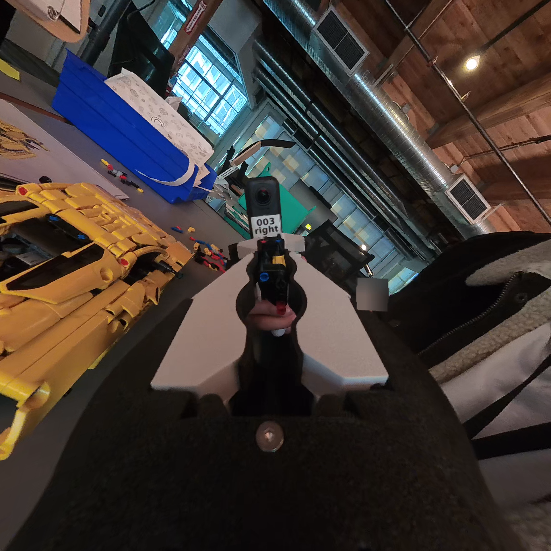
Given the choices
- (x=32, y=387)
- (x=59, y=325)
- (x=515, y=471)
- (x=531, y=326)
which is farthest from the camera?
(x=531, y=326)

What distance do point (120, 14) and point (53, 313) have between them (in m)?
0.807

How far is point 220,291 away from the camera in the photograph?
9.9 centimetres

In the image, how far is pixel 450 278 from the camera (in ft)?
1.057

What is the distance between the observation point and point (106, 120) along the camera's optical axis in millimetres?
441

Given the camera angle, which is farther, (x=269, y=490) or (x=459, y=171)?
(x=459, y=171)

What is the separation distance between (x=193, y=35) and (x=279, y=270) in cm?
488.1

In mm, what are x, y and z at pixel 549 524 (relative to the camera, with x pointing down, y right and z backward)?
(161, 177, -150)

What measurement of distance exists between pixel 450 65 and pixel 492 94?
0.603 m

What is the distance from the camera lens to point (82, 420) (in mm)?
56

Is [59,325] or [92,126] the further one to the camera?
[92,126]

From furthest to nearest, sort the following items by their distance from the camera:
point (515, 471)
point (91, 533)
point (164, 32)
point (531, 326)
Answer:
point (164, 32) > point (531, 326) > point (515, 471) > point (91, 533)

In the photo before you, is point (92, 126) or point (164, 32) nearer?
point (92, 126)

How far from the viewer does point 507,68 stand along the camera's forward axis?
2.389 meters

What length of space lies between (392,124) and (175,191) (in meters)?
3.678

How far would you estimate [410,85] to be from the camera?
338.2cm

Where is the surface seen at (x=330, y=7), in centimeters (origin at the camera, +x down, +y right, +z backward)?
(-306.3, 62.9, -264.6)

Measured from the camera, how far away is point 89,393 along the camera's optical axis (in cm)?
13.9

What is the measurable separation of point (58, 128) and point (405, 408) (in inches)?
22.91

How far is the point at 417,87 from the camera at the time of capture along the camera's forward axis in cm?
331.2

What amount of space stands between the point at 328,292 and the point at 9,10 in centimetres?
271.5

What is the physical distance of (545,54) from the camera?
2.101m

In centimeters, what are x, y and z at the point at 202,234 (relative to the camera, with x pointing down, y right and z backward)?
(-8.8, -15.9, -50.3)
